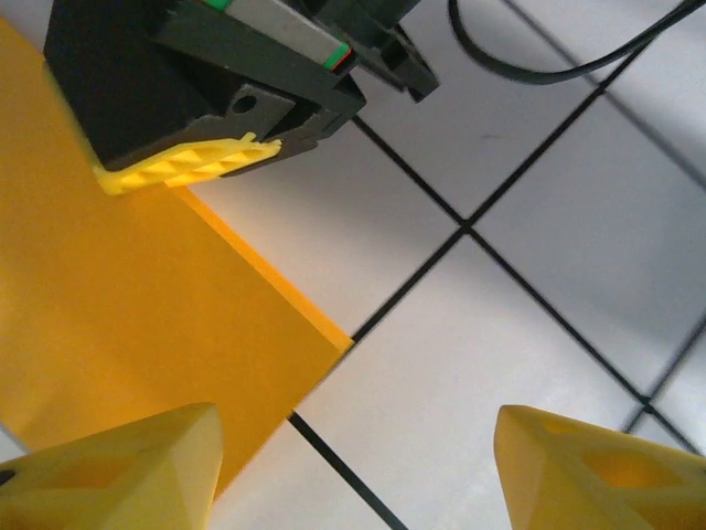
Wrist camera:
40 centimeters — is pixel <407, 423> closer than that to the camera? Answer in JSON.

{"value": true}

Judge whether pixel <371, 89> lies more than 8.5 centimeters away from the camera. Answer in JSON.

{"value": true}

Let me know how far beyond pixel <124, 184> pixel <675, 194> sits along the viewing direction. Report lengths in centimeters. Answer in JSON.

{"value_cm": 7.1}

